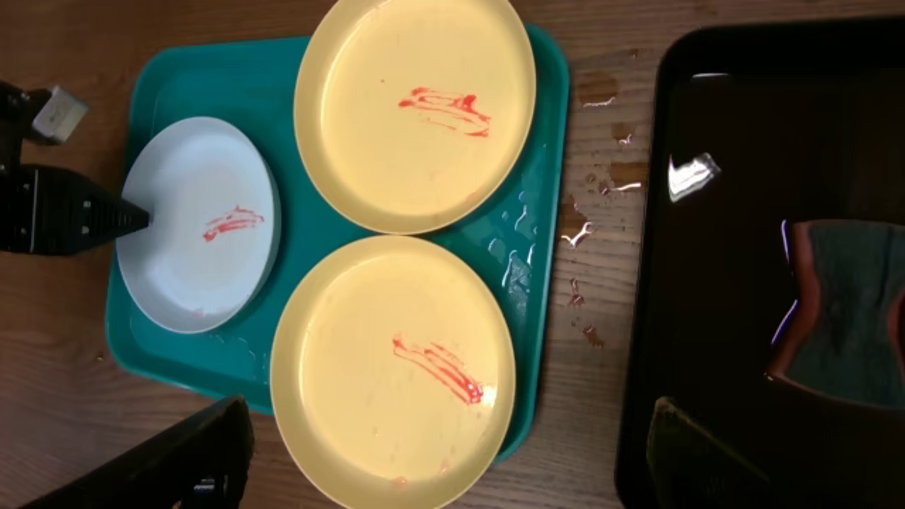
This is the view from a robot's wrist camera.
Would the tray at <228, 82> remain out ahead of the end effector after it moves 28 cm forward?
Yes.
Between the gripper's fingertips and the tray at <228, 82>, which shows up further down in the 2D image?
The gripper's fingertips.
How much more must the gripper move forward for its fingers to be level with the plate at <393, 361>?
Approximately 19.3 cm.
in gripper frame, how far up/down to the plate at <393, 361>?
13.4 cm down.
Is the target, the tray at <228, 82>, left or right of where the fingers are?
Left.
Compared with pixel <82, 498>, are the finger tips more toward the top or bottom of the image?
Top.
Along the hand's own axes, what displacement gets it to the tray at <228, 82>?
20.2 cm to the left / 4.0 cm up / 36.6 cm forward.
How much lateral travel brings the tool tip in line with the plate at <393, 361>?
4.0 cm to the left.
